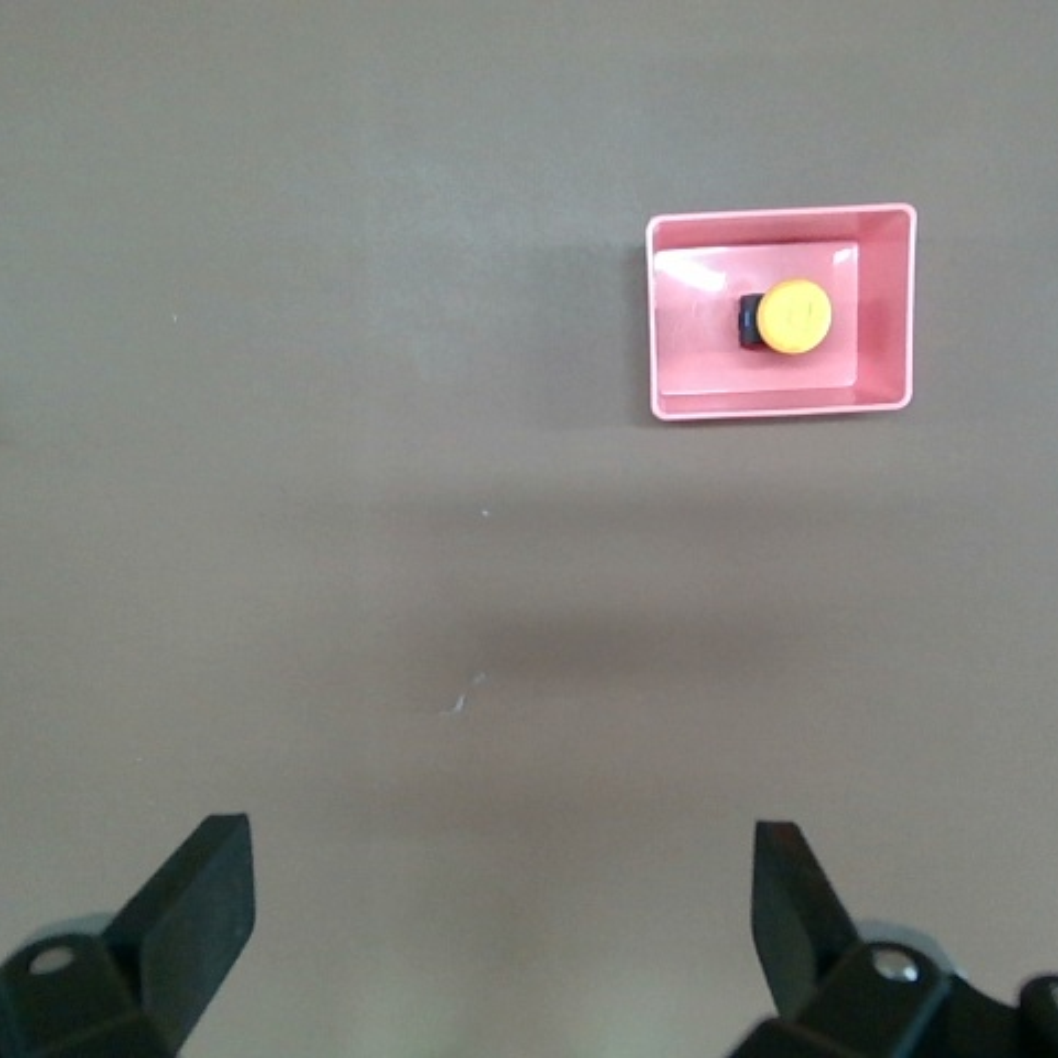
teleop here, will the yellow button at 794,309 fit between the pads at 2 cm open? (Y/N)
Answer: N
